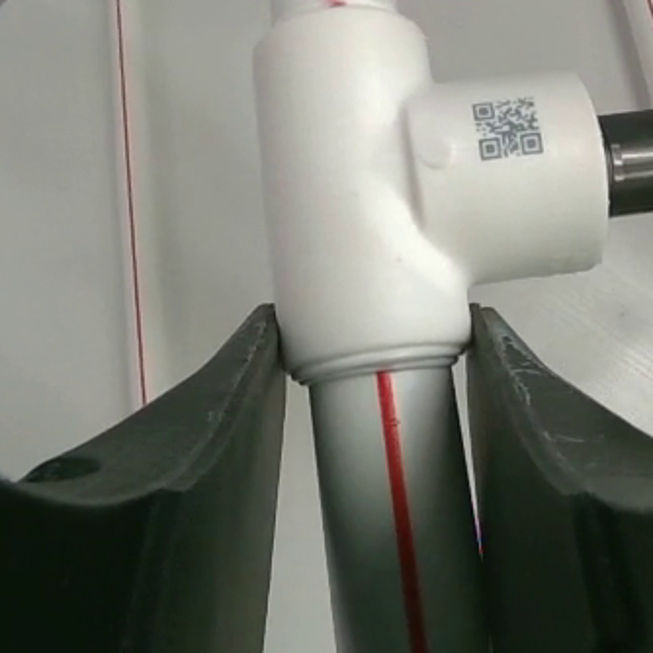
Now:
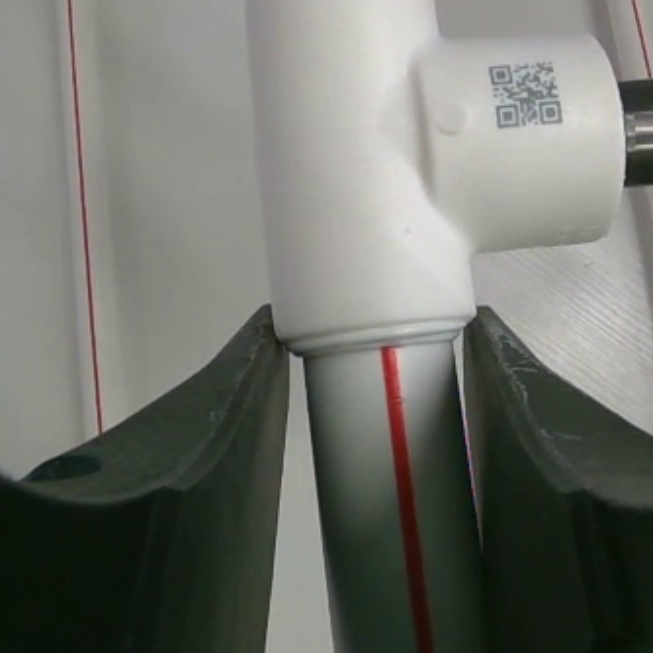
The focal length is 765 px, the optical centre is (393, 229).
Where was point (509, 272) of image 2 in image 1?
[543, 324]
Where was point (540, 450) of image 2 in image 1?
on the gripper
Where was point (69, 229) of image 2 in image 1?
[119, 288]
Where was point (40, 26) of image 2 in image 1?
[96, 100]
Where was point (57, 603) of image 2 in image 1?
on the gripper
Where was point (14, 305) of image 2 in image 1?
[68, 361]
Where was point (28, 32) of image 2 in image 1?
[86, 105]
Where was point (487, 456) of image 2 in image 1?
on the gripper
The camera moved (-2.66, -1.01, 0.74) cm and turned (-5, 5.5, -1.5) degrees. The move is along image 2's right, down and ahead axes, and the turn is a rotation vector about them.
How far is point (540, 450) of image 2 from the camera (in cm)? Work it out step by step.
In image 1: it moves with the camera, so can't triangulate
Estimated depth ≈ 7.9 cm
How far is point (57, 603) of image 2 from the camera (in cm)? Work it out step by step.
In image 1: it moves with the camera, so can't triangulate
Estimated depth ≈ 4.9 cm
